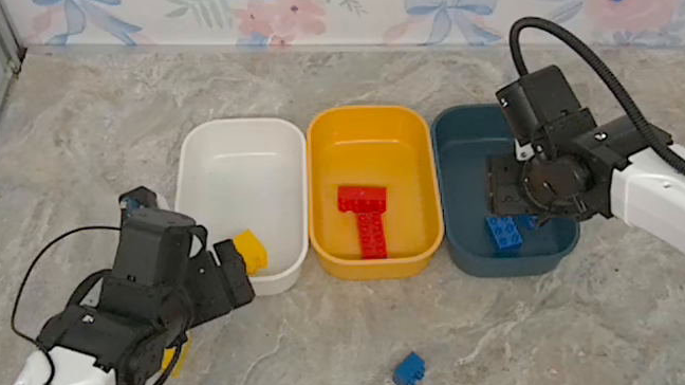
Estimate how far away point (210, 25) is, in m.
1.238
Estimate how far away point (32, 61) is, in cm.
123.8
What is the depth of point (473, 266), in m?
0.985
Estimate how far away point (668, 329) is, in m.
0.943
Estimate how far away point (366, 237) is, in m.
1.002
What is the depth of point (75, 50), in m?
1.252
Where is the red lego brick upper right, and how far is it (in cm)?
(351, 198), 102.8 cm
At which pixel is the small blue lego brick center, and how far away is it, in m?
(412, 367), 0.897 m
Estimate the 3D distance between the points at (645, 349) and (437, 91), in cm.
46.2
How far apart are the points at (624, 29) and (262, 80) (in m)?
0.574
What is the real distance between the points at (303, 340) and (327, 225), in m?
0.159
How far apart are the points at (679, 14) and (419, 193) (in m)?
0.522
